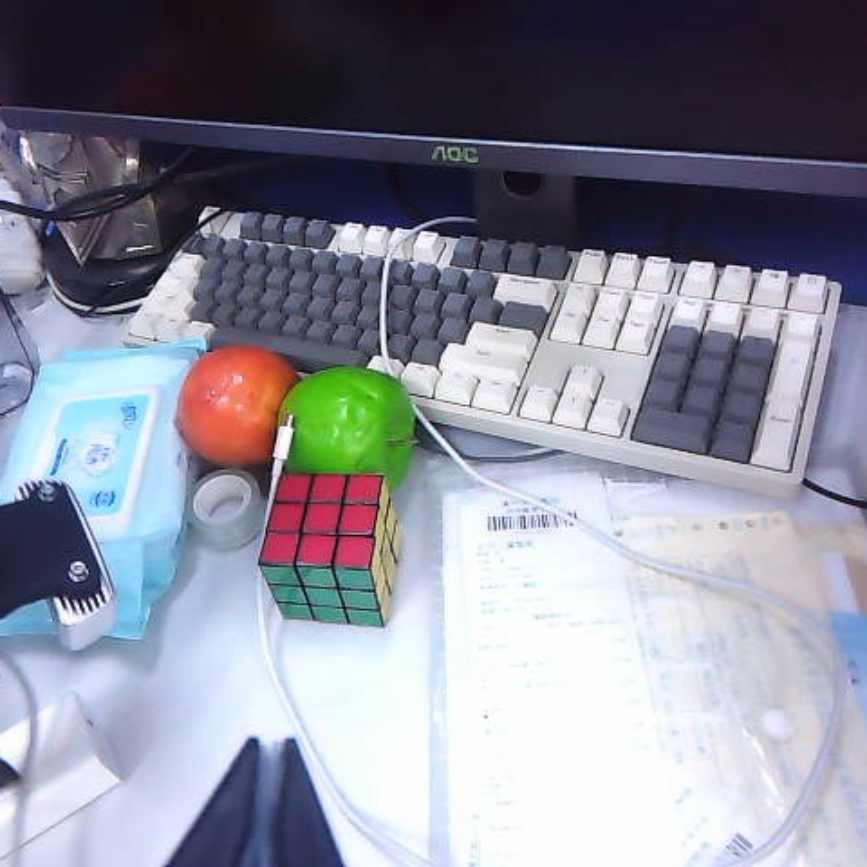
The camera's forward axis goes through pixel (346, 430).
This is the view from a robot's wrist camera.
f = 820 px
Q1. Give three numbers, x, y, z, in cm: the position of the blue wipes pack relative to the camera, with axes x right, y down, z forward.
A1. (-15.7, -0.3, 51.5)

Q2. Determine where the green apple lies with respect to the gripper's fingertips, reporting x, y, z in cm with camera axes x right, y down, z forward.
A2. (1.3, -4.6, 34.5)

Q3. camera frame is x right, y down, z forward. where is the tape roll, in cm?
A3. (-7.1, 5.2, 48.2)

